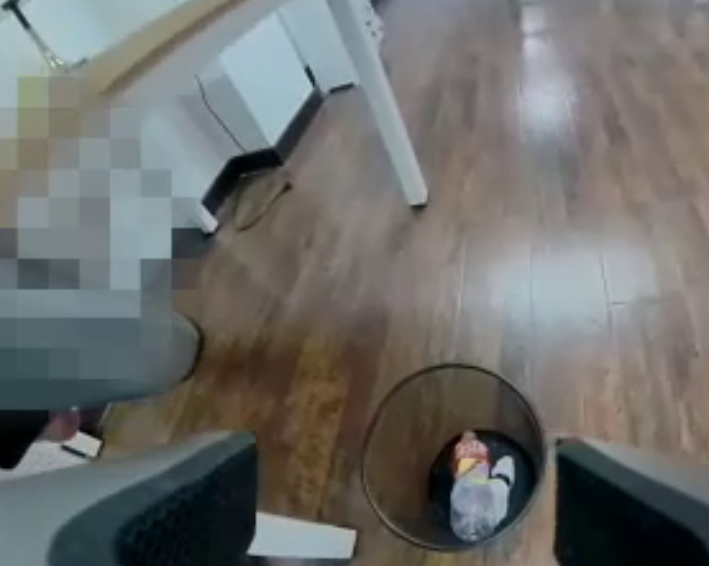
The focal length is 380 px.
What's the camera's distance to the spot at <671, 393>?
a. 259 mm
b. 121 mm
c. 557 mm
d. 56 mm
c
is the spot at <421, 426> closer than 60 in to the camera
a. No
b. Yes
b
